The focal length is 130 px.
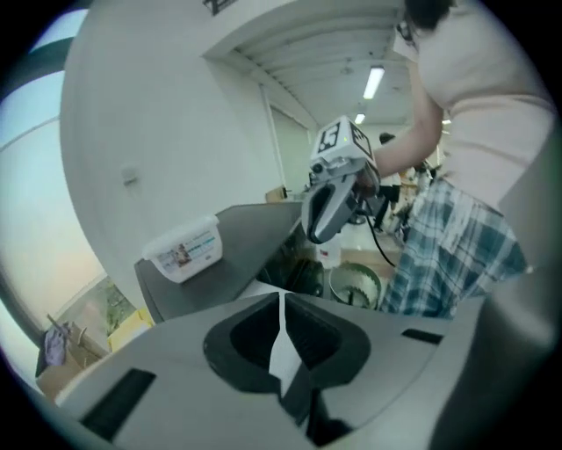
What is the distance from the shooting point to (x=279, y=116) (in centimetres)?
209.3

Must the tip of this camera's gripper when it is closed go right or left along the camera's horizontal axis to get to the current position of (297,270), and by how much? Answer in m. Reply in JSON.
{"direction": "right", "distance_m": 0.049}

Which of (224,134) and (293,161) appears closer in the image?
(224,134)

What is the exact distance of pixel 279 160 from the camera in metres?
2.00

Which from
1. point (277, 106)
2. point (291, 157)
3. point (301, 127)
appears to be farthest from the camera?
point (301, 127)

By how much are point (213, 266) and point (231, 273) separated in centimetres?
5.9

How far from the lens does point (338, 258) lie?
1.17 metres

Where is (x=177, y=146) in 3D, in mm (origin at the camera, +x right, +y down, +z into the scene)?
(-721, -583, 720)

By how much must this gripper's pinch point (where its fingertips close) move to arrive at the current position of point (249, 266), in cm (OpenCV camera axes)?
(-6.8, 2.8, 15.6)

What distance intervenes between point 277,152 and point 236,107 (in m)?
0.93

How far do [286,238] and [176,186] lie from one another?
0.91 metres

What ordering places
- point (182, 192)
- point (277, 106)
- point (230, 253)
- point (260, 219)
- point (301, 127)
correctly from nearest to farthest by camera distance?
point (230, 253), point (260, 219), point (182, 192), point (277, 106), point (301, 127)

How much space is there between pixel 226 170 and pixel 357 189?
49.33 inches

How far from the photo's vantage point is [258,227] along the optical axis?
0.42 metres

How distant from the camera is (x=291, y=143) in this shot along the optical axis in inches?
102.24

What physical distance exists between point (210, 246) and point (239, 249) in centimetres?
8.0

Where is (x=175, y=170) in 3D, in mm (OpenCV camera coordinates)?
(-722, -397, 742)

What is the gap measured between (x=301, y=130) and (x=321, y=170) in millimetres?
3947

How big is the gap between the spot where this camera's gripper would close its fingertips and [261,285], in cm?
16.4

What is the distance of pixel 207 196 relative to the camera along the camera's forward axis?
1.01 meters

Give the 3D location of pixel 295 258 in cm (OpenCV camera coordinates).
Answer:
(5.0, 9.3, 38.6)

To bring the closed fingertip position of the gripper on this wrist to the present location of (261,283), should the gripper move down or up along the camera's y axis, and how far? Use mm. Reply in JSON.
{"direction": "down", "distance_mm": 60}

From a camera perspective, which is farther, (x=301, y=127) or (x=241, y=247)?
(x=301, y=127)

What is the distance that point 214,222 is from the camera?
0.26m

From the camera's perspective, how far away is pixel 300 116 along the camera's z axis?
2.88 m

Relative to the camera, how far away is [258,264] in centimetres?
26.6

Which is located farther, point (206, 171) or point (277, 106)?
point (277, 106)
